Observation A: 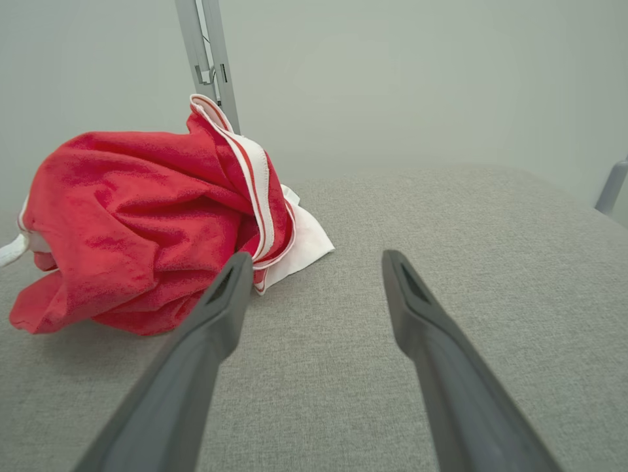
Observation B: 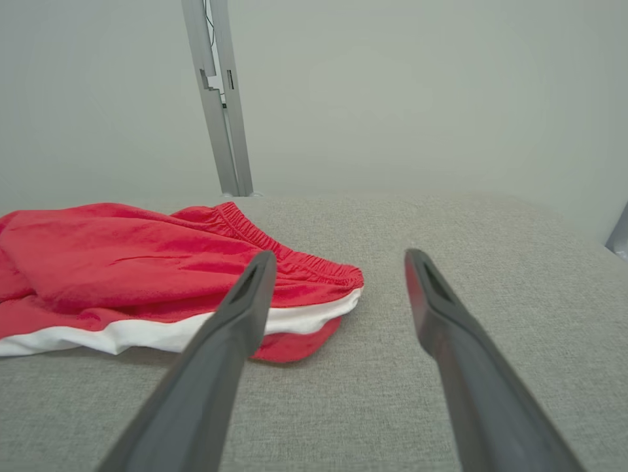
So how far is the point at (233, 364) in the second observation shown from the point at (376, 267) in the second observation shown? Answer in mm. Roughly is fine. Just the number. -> 244
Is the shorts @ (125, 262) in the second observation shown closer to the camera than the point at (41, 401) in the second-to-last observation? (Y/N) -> N
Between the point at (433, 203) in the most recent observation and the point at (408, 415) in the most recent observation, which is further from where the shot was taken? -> point at (433, 203) in the most recent observation
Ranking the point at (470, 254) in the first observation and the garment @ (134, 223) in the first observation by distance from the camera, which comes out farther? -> point at (470, 254) in the first observation
